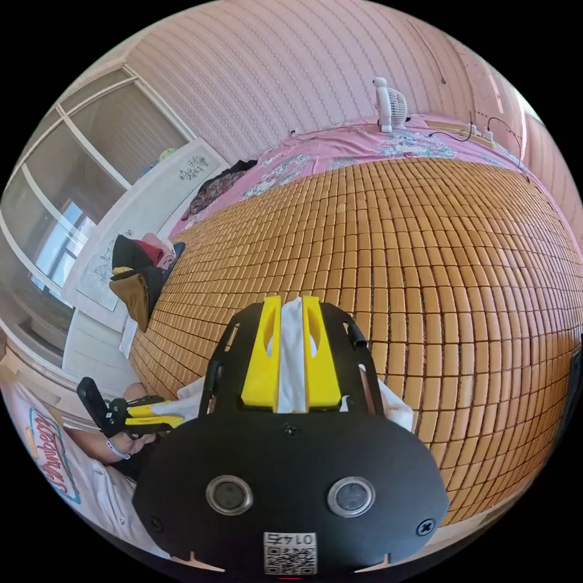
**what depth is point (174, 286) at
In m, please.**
It's about 0.536 meters away.

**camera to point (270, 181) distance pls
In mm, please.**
That's 634 millimeters.

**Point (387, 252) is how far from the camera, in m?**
0.238 meters, roughly.

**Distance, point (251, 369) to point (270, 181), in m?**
About 0.779 meters apart.

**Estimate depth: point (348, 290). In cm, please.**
It's roughly 23.5 centimeters from the lens.

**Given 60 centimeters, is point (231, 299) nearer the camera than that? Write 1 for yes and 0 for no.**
1

